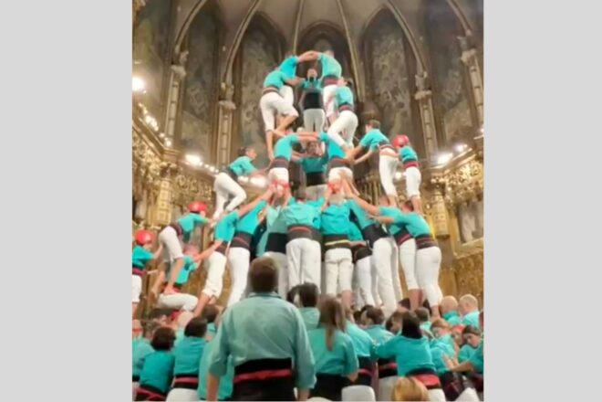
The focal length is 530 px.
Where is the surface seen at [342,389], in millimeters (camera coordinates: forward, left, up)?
(4293, -334, -1514)

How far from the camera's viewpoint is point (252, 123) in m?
7.32

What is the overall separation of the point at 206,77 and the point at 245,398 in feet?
16.9

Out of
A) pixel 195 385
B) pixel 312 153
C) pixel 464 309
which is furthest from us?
pixel 312 153

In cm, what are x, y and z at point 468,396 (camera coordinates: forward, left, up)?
(483, -151, -177)

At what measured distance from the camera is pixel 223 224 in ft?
20.7

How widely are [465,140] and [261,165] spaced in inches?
110

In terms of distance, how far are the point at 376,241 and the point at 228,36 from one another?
3.70 meters

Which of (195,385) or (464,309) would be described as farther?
(464,309)

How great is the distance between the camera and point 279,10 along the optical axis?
7.89 metres

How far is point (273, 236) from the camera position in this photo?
243 inches

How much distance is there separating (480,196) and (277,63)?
3.31 m

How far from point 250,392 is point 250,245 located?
294 centimetres

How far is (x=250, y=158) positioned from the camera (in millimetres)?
6844

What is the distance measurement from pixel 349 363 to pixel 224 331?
40.9 inches

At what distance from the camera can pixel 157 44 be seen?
7035 millimetres

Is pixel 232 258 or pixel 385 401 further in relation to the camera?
pixel 232 258

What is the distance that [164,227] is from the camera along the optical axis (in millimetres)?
6367

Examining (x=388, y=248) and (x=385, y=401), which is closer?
(x=385, y=401)

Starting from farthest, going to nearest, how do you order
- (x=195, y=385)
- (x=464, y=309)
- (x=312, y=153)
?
(x=312, y=153) > (x=464, y=309) > (x=195, y=385)

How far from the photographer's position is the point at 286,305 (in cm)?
361

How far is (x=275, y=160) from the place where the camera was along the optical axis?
6.61 m

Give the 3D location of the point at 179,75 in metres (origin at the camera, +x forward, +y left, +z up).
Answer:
(7.33, 1.67, 1.72)
